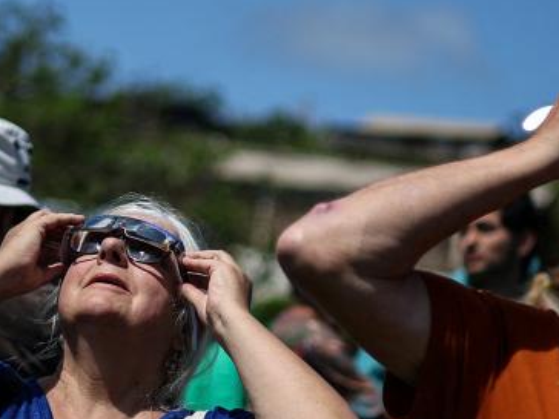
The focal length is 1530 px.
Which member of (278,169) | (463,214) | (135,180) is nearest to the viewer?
(463,214)

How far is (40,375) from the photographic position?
3.98 metres

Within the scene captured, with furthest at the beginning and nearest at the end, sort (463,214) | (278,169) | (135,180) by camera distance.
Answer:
(278,169) > (135,180) > (463,214)

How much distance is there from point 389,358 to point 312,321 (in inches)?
142

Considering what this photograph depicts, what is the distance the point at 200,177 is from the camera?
24.1 m

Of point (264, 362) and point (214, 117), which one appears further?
point (214, 117)

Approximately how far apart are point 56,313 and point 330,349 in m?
1.99

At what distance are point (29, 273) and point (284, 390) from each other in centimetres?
59

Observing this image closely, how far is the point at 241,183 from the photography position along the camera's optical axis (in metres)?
31.6

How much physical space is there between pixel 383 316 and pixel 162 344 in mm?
521

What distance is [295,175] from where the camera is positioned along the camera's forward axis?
65.0 meters

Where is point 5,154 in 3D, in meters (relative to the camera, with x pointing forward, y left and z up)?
(4.54, 0.82, 0.17)

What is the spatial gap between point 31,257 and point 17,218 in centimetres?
163

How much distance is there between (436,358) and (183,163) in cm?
2181

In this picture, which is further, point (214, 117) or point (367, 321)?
point (214, 117)

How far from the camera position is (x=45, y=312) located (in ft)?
12.7

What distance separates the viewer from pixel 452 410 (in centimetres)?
290

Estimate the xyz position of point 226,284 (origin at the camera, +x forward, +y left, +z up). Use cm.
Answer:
(304, 10, -15)

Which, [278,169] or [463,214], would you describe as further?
[278,169]

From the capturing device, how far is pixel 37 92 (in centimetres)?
2201

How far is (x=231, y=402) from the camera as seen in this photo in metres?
4.18

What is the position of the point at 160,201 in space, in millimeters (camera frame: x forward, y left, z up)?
(3470, 268, 18)

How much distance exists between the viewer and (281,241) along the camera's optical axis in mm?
2811
